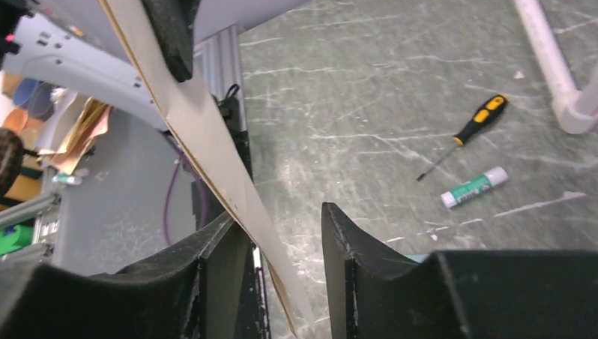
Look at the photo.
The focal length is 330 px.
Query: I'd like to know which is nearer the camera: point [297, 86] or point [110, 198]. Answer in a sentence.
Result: Point [297, 86] and point [110, 198] differ in depth, and the closer of them is point [297, 86].
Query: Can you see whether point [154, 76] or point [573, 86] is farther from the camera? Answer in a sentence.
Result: Seen from the camera, of point [154, 76] and point [573, 86] the further one is point [573, 86].
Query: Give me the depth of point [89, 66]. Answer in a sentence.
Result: Point [89, 66] is at a depth of 0.389 m.
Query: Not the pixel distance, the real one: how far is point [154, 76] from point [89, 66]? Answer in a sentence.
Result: Point [154, 76] and point [89, 66] are 0.370 m apart.
